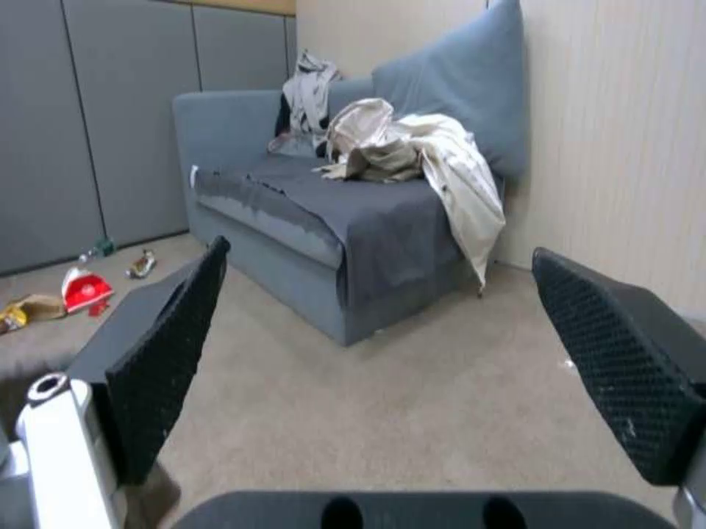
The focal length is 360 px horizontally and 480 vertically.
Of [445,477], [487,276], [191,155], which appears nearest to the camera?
[445,477]

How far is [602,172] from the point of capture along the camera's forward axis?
1.038m

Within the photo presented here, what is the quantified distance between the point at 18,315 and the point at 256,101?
3.782 ft

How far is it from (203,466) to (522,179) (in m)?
1.138

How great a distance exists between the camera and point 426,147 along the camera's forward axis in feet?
3.526

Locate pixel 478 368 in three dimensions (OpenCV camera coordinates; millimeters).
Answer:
(289, 178, 828)

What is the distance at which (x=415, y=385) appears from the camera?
0.791m

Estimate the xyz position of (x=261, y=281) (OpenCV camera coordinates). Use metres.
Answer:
(-0.322, 0.042, 1.257)

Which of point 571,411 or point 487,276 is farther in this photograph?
point 487,276

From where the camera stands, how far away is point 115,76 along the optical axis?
1.563m

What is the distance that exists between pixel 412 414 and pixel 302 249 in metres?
0.429

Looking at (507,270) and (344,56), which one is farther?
(344,56)

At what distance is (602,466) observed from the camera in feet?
1.937

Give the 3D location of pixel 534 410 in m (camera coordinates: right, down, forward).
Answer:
(0.360, 0.216, 0.707)

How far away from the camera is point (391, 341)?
3.091 ft

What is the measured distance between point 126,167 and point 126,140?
0.092m

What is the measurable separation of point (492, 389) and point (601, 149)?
2.211ft

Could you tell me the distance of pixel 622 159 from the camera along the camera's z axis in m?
0.997

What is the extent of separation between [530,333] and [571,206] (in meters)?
0.392

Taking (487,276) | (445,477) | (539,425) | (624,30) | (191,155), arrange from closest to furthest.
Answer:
(445,477), (539,425), (624,30), (487,276), (191,155)

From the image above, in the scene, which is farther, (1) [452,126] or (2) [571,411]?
(1) [452,126]

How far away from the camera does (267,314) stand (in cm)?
110.5

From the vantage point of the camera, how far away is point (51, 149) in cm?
149.0
